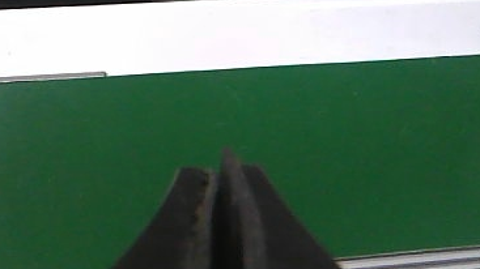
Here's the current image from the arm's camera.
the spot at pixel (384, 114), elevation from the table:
0.068 m
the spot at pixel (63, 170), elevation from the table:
0.067 m
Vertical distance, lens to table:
0.373 m
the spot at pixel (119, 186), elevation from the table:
0.067 m
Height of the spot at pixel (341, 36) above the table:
0.000 m
